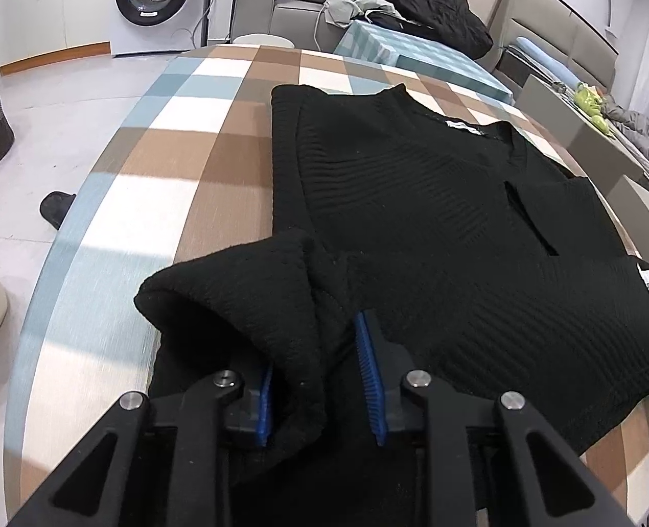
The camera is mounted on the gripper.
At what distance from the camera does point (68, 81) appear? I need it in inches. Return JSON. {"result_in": 47.2}
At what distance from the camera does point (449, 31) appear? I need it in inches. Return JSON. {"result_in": 53.9}
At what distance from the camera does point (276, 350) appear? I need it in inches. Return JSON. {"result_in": 3.6}
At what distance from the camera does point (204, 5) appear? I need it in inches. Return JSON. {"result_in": 51.4}
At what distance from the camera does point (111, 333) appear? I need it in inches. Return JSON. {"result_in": 5.6}
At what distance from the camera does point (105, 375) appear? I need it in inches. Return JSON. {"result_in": 5.0}
